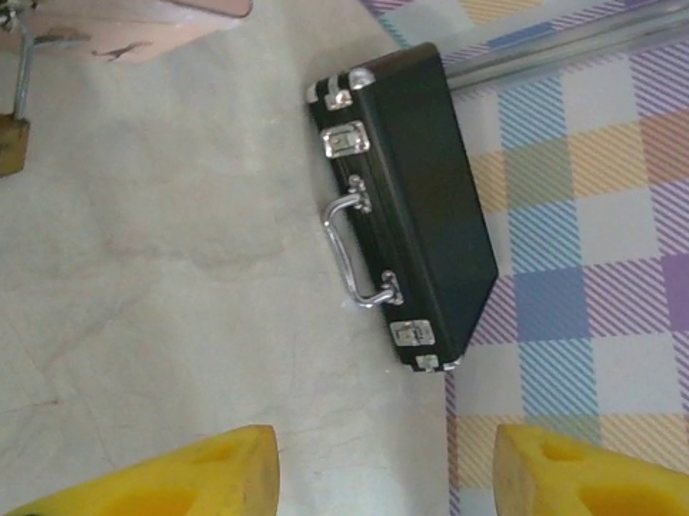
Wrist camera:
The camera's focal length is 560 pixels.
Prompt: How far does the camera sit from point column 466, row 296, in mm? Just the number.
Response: 586

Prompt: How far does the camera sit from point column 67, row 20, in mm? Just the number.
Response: 252

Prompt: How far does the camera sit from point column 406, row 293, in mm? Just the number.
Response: 522

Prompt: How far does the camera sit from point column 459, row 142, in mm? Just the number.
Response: 626

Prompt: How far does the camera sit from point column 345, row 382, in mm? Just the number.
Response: 490

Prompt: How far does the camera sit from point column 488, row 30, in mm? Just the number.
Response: 714

